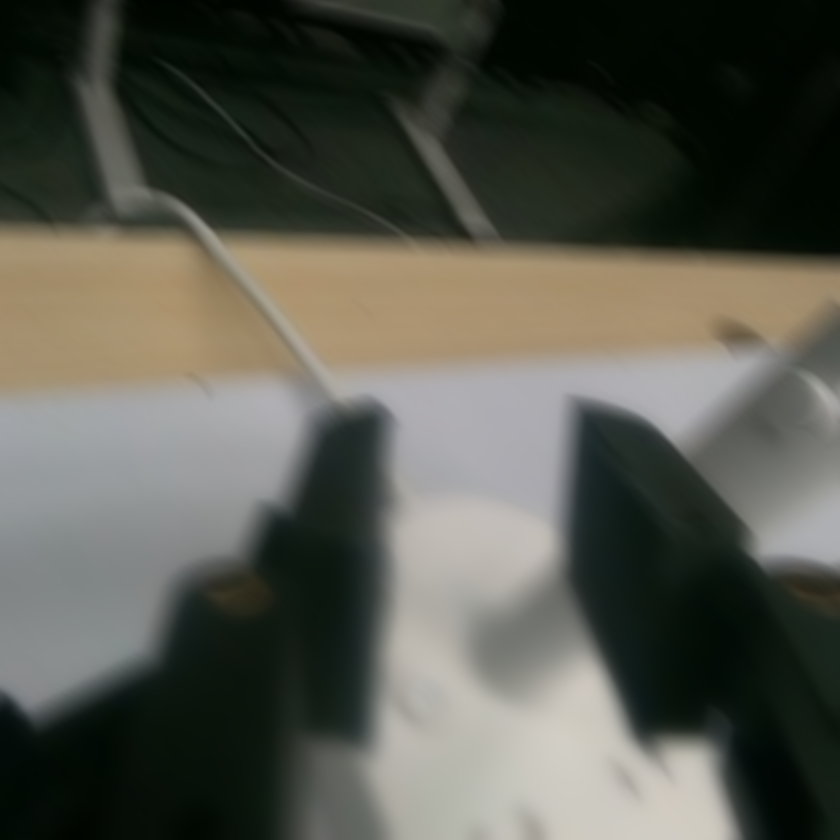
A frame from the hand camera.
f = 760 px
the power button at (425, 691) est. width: 16 mm
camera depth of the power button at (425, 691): 181 mm
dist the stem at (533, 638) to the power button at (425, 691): 30 mm
